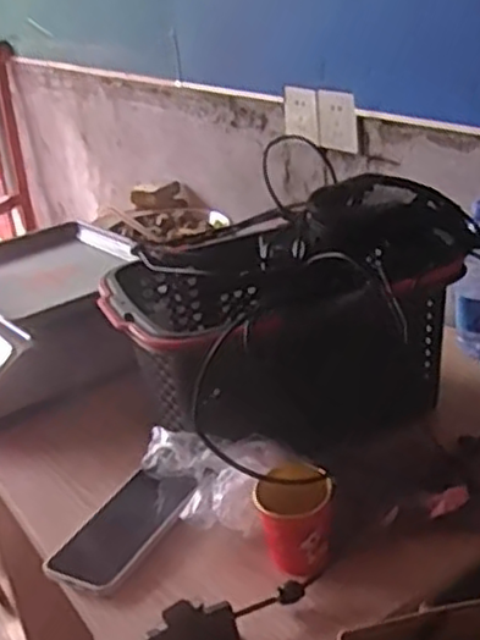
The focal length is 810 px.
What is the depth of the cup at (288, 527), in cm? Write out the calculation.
Endpoints: (292, 459), (292, 578)
True size ≈ 10.2 cm
Size in pixels = 578 − 459 = 119 px
Depth = focal length × true size / size in pixels = 810 × 10.2 / 119 = 69.4 cm
